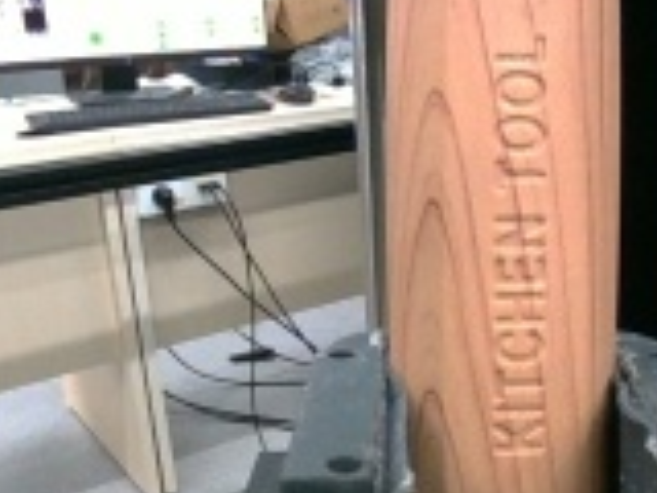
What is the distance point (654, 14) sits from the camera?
1067 millimetres

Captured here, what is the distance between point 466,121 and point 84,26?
1990 millimetres

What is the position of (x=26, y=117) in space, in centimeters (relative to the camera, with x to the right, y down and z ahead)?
(-55.9, -23.6, 177.1)

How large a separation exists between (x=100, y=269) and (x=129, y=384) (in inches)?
9.91

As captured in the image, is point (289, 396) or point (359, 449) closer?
point (359, 449)

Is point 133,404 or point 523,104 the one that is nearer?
point 523,104

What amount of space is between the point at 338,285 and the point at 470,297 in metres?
1.800

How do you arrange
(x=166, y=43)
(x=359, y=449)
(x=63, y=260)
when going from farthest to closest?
(x=166, y=43) > (x=63, y=260) > (x=359, y=449)

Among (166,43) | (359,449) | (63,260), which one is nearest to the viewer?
(359,449)

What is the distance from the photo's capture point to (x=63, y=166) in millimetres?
1140

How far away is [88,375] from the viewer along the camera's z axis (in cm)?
201.6

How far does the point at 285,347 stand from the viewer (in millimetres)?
2412

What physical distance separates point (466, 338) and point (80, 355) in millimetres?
1678

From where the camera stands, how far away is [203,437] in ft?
6.794

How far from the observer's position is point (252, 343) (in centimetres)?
250.0

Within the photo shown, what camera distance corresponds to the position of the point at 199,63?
209.5 cm

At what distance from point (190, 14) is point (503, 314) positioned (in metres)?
2.051

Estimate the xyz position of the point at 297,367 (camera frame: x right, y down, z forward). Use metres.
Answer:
(-0.078, 0.327, 2.390)

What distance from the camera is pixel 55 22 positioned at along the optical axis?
1.936m

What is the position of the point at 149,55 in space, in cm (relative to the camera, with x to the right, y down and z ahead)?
(-37.8, -40.6, 203.0)

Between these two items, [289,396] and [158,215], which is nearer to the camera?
[158,215]

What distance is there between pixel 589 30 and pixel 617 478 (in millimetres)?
45

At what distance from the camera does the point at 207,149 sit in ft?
3.984
